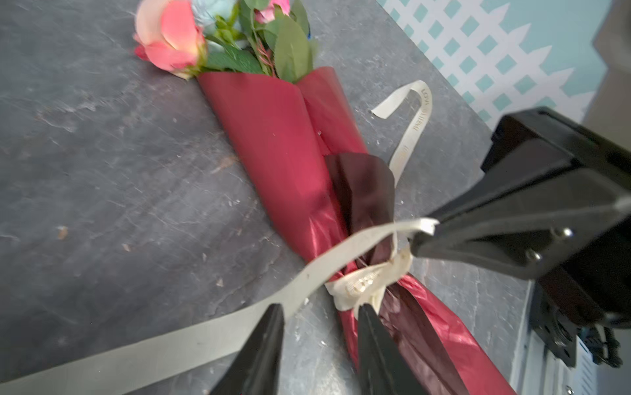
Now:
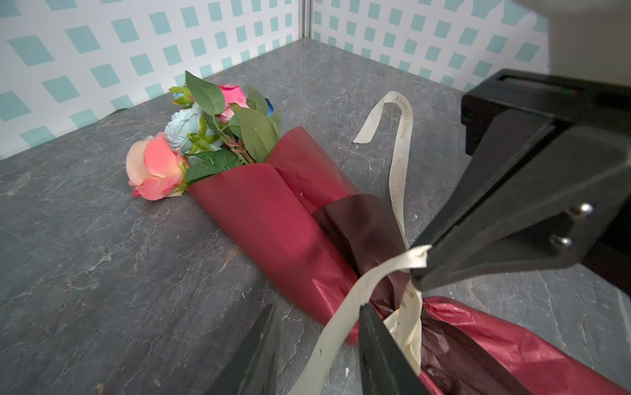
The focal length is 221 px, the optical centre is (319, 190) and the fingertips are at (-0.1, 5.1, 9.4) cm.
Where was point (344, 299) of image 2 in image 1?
[342, 241]
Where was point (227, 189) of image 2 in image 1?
[246, 93]
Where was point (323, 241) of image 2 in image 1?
[328, 185]
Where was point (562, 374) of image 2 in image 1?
[471, 356]
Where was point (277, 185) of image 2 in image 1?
[299, 113]
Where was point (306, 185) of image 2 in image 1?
[327, 126]
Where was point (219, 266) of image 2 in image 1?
[212, 167]
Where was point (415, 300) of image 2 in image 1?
[405, 261]
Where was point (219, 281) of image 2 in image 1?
[209, 181]
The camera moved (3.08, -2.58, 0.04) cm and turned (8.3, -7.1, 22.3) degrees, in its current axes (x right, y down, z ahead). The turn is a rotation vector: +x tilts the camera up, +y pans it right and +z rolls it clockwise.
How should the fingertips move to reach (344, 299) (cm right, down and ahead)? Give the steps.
Match in image 1: (342, 241)
Lens distortion: small
With the camera's turn undone = (342, 241) rotated by (-8.3, 7.1, -22.3) degrees = (397, 258)
Disparity in x = 397 - 344 = 53 px
Pixels from centre = 397 - 319 = 78 px
Depth = (focal length · move right - pixels from centre · move ahead) / disparity = (221 · 3.08 - 78 · 0.04) / 53 = (680.68 - 3.12) / 53 = 677.56 / 53 = 12.8 cm
Right of the camera ≈ 1.4 cm
Down from the camera ≈ 5.9 cm
From the fingertips = (right, down, depth) - fingertips = (1.4, 5.9, 12.8) - (-0.1, 5.1, 9.4) = (1.5, 0.8, 3.4) cm
Between the fingers? no
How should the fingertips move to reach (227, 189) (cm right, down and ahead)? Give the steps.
Match in image 1: (246, 93)
Lens distortion: small, but non-square pixels can throw off triangulation
Estimated depth ≈ 22.1 cm
Right of the camera = (x - centre x) · depth / focal length = (227 - 319) · 22.1 / 221 = -9.2 cm
Down from the camera = (y - centre y) · depth / focal length = (189 - 190) · 22.1 / 221 = -0.1 cm
From the fingertips = (right, down, depth) - fingertips = (-9.2, -0.1, 22.1) - (-0.1, 5.1, 9.4) = (-9.1, -5.2, 12.7) cm
Between the fingers? no
